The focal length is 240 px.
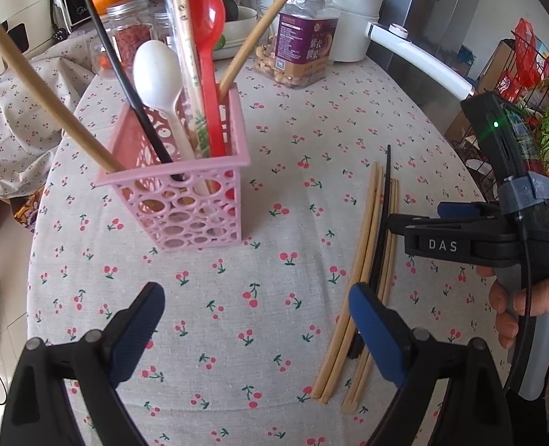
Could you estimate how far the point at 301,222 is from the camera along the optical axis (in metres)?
0.207

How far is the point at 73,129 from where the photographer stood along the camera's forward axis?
0.065 meters

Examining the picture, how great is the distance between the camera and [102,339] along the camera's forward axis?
0.194 ft

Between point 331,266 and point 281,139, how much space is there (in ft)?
0.481

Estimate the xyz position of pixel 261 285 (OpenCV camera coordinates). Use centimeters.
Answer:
(-0.9, 4.7, 17.7)

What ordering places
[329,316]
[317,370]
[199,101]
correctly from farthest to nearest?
[329,316]
[317,370]
[199,101]

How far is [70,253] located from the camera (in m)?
0.161

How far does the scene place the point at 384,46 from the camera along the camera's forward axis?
0.302 m

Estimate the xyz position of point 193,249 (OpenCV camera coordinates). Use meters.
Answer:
(-0.064, 0.021, 0.184)

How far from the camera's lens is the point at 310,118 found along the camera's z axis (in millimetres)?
277

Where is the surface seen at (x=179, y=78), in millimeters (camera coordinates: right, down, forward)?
(-57, -90, 120)

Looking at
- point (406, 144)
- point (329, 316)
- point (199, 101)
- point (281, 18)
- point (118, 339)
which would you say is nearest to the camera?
point (118, 339)

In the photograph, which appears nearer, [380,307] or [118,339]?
[118,339]

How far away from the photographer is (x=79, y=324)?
136 millimetres

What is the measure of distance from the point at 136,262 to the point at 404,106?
0.444m

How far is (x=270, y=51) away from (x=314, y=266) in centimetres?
29.3

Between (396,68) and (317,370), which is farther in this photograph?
(396,68)

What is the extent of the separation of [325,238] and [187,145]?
0.133 meters

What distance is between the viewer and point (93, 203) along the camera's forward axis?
0.188m

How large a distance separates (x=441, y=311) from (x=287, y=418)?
0.167 meters

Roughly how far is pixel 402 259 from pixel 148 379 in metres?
0.237

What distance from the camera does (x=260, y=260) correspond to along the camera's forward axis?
187 mm

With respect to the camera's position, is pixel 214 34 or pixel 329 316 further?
pixel 329 316
